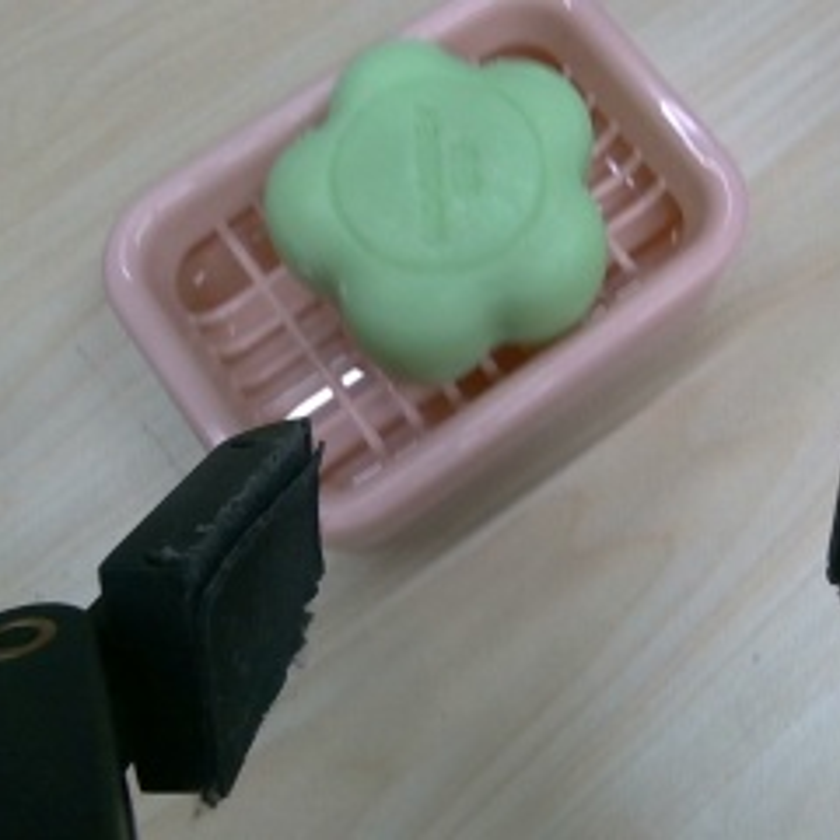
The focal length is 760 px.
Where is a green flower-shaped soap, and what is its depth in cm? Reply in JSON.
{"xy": [435, 222], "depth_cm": 13.4}
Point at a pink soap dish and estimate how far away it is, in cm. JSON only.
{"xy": [236, 330], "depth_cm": 16.6}
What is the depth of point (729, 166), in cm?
16.1
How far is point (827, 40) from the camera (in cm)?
20.1
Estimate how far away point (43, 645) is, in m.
0.062
